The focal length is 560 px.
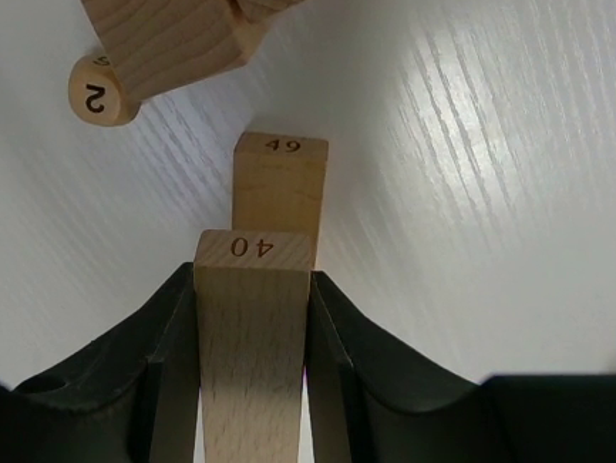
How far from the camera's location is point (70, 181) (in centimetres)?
16.6

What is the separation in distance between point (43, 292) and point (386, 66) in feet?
0.453

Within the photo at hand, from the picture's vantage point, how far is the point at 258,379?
131mm

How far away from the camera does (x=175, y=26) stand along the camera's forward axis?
0.113m

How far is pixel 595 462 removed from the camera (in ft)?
0.109

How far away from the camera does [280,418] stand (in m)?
0.136

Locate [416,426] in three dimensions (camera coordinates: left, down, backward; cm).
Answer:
(-0.8, 1.5, -4.5)

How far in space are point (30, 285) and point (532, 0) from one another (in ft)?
0.578

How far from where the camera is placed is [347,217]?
16.6 cm

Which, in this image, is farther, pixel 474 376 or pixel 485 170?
pixel 474 376

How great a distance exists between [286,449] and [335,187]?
7.1 centimetres

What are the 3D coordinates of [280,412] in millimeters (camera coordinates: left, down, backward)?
(7, 43, -136)

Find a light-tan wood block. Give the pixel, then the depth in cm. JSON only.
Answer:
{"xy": [252, 378], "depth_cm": 13.1}

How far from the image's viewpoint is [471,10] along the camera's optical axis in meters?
0.134

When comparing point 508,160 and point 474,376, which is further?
point 474,376

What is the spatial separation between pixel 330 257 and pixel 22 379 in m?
0.136

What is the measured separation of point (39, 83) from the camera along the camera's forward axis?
0.492ft

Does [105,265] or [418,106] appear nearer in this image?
[418,106]
